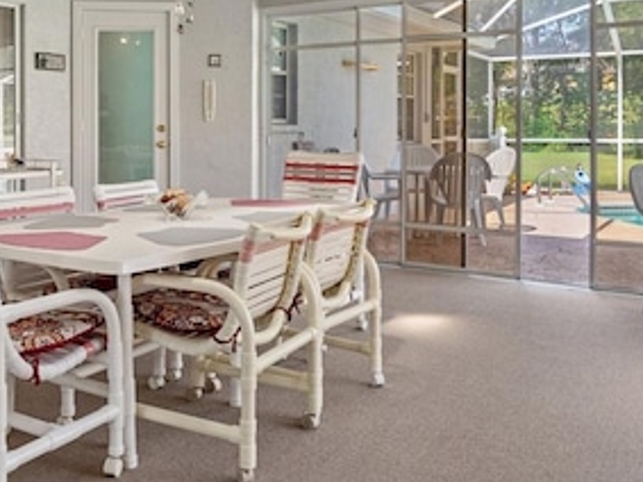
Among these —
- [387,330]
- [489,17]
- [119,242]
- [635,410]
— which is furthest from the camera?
[489,17]

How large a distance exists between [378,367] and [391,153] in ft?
11.2

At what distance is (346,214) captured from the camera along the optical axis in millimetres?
2986

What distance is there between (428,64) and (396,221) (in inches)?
53.7

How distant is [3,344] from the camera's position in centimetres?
195

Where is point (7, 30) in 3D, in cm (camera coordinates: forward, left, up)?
(568, 257, 172)

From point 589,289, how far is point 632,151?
105 centimetres

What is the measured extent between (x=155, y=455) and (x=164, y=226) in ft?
2.81

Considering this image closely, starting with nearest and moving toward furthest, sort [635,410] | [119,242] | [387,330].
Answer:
[119,242], [635,410], [387,330]

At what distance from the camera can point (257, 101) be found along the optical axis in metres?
6.88

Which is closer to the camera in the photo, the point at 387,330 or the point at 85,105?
the point at 387,330

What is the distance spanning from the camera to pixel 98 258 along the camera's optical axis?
222cm

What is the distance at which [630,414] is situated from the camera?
328 cm

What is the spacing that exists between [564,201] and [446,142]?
1.00 meters

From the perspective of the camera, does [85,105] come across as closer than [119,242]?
No

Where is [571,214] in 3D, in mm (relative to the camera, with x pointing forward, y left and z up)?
(6156, -1908, 234)

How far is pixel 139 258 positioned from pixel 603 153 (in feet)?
14.4

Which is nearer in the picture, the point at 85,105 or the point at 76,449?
the point at 76,449

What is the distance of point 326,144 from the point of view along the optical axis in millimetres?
6977

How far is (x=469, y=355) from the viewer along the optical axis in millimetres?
4002

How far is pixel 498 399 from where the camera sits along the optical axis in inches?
133

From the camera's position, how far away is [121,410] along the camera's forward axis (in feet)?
8.03

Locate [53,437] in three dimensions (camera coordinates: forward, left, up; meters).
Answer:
(2.20, 0.80, -0.58)
